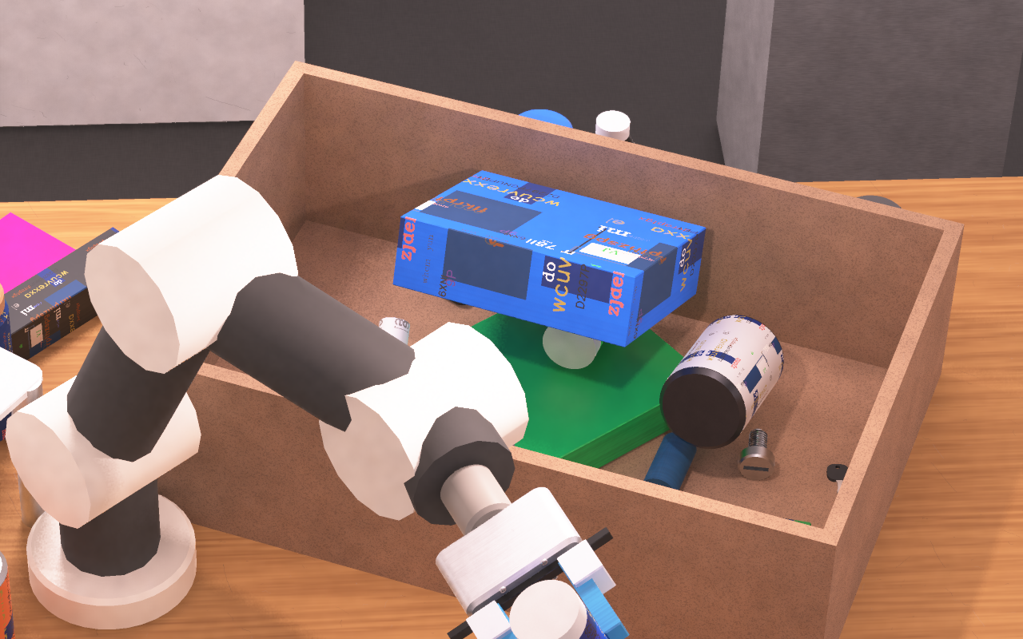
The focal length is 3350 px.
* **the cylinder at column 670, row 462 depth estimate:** 276 cm.
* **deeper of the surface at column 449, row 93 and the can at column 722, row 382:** The surface at column 449, row 93.
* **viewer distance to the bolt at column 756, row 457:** 277 cm.
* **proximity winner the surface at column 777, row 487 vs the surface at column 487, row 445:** The surface at column 487, row 445.
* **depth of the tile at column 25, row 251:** 298 cm.
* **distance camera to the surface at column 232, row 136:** 431 cm.
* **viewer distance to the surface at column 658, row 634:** 263 cm.
